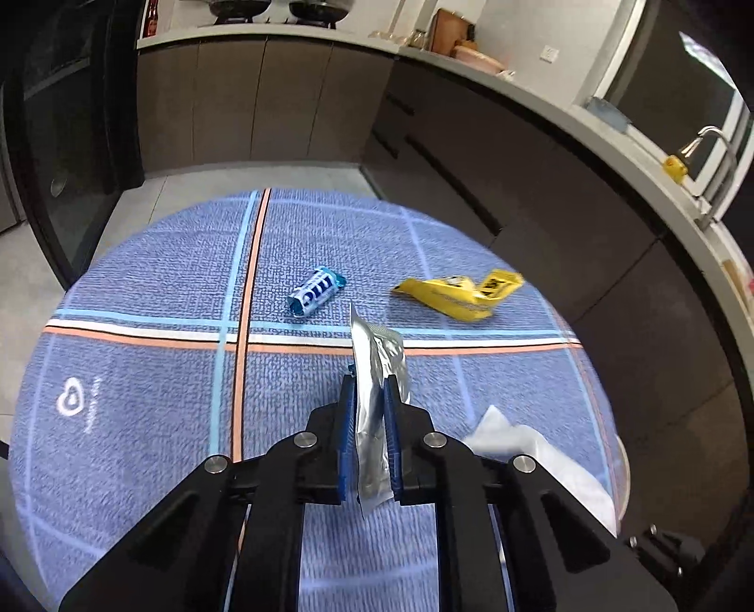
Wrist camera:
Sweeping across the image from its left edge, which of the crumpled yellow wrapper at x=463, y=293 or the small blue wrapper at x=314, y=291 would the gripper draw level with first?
the small blue wrapper

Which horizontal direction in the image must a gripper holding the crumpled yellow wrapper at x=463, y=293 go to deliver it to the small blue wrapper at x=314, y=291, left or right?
left

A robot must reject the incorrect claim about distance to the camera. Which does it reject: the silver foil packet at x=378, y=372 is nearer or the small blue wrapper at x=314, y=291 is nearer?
the small blue wrapper is nearer

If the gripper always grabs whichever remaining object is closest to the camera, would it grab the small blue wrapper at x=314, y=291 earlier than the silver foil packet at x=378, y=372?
no

